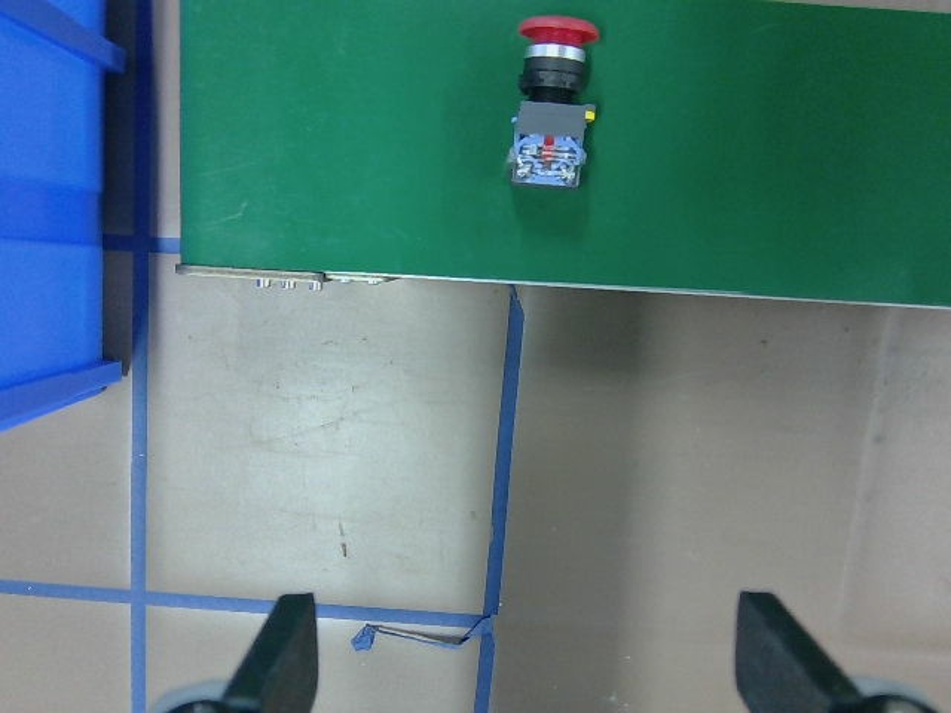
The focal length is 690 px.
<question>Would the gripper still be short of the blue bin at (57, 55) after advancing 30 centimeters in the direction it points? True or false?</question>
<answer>false</answer>
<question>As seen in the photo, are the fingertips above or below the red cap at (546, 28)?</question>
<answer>below</answer>
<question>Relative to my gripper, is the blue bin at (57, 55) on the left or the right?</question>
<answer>left</answer>
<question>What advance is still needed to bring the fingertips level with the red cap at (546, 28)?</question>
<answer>about 20.1 centimeters</answer>
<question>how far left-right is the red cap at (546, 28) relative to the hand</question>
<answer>1.9 centimeters right</answer>
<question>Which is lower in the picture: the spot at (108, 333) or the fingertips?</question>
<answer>the fingertips</answer>
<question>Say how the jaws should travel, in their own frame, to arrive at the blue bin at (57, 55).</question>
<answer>23.7 centimeters left, then 19.4 centimeters up, then 22.3 centimeters forward</answer>
